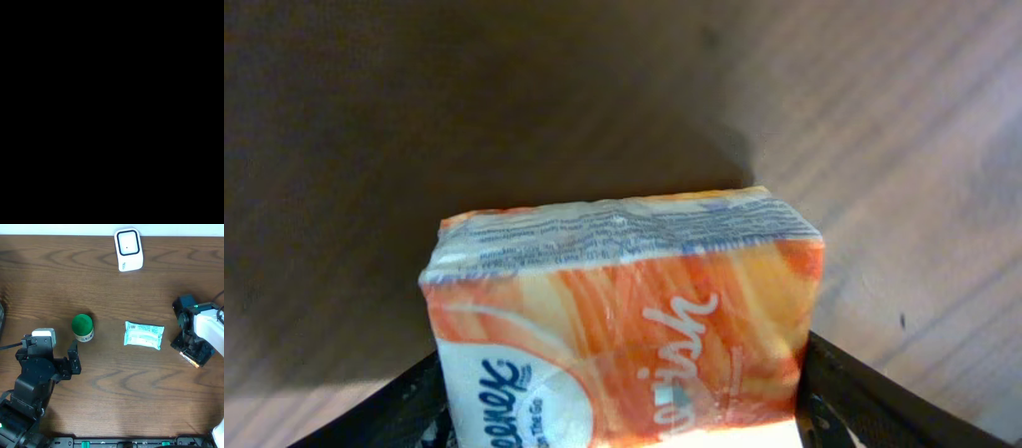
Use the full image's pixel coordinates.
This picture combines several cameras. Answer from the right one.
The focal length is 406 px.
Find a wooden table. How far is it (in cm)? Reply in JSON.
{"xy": [922, 149], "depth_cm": 10.9}
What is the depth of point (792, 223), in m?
0.08
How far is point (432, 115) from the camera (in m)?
0.08
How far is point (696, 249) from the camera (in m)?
0.07
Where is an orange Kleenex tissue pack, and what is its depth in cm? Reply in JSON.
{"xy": [623, 312], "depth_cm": 7.0}
